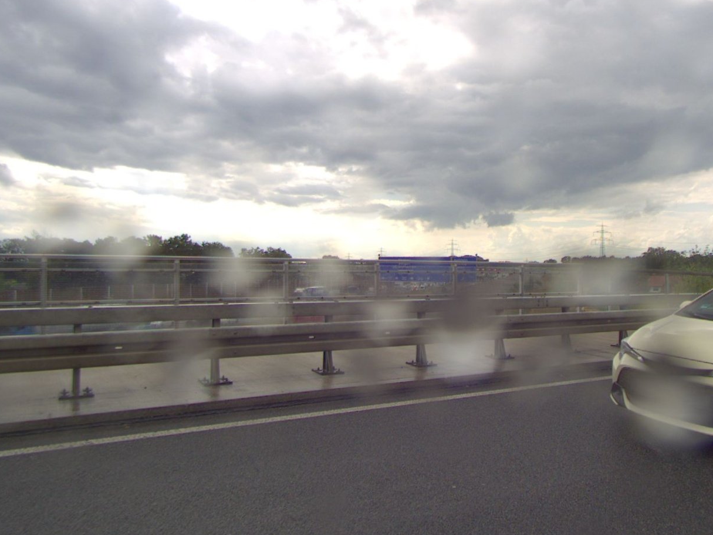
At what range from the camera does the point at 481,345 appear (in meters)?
8.67

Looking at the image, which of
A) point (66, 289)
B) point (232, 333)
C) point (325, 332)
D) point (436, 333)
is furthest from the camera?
point (66, 289)

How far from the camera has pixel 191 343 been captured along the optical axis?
19.6 feet

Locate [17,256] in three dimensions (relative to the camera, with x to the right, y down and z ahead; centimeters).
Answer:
(-469, -15, 829)

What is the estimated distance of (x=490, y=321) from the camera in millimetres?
7829

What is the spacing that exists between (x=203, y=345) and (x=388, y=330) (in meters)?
2.20

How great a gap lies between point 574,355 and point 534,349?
54cm

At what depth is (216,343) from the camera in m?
6.04

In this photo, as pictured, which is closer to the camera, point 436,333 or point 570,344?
point 436,333

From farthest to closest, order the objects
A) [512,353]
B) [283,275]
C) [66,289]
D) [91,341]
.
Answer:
[283,275]
[66,289]
[512,353]
[91,341]

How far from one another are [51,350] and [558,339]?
6857 millimetres

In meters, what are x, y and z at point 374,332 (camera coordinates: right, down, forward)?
(0.22, 0.74, 6.91)

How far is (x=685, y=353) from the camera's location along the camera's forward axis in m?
5.51

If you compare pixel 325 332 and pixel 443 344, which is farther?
pixel 443 344

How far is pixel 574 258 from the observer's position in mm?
13340

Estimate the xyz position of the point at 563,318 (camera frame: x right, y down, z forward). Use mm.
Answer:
(3084, 719, 8452)

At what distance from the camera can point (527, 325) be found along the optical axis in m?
8.00

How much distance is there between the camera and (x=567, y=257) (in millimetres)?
13101

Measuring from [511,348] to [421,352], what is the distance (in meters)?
1.59

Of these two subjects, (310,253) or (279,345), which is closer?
(279,345)

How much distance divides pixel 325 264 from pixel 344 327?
373 centimetres

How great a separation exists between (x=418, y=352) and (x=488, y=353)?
3.82 feet

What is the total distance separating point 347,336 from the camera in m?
6.74
